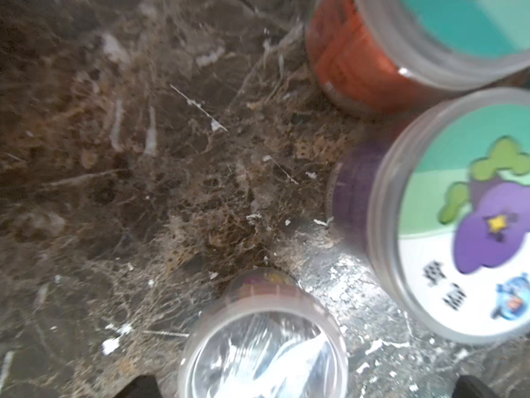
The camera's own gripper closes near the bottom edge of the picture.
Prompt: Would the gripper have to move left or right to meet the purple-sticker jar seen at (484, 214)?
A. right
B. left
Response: A

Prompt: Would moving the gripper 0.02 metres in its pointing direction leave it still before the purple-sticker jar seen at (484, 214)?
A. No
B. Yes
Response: B

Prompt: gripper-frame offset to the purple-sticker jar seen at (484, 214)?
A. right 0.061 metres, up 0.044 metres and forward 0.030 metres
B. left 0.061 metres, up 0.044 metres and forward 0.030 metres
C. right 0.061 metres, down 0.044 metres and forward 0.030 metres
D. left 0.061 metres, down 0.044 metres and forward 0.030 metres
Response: A

